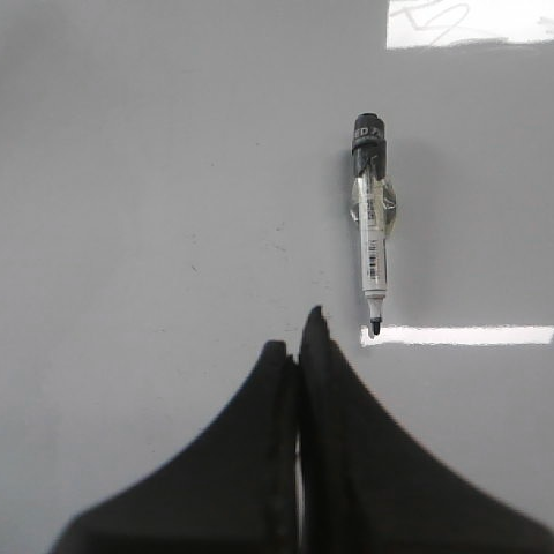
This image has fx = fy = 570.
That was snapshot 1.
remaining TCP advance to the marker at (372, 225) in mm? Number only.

230

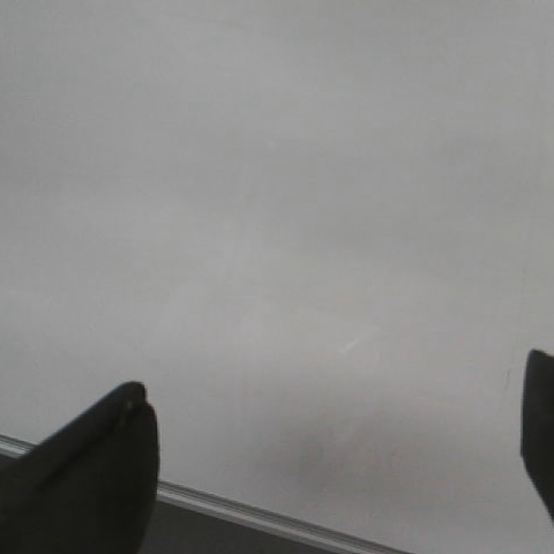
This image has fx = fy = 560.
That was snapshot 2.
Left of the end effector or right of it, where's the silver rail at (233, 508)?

left

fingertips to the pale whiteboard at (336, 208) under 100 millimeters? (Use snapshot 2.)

No

